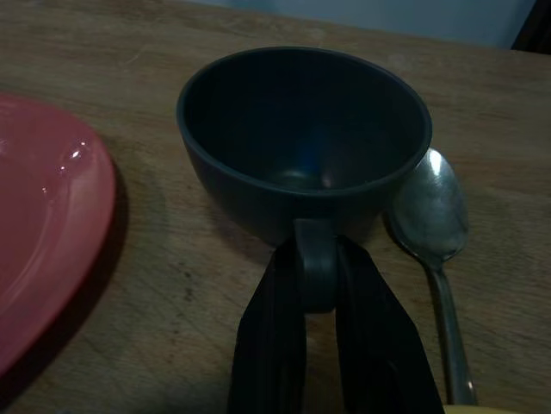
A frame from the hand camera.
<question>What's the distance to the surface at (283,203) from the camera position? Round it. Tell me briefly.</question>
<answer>The camera is separated from the surface at (283,203) by 4 inches.</answer>
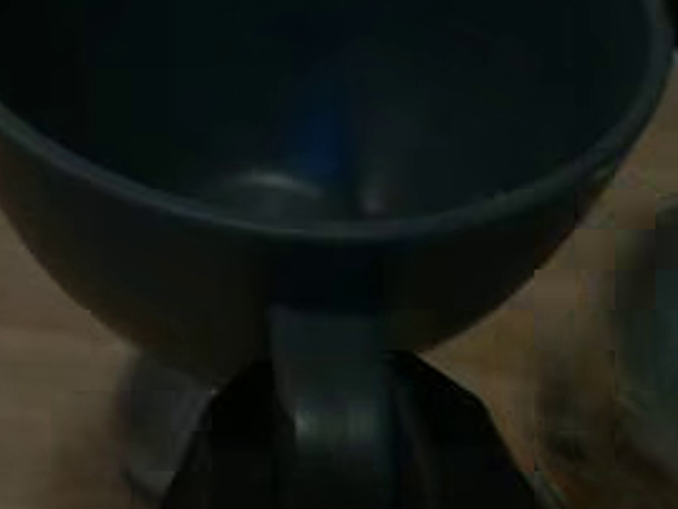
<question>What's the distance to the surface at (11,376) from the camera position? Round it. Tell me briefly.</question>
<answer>The camera is separated from the surface at (11,376) by 10 inches.</answer>
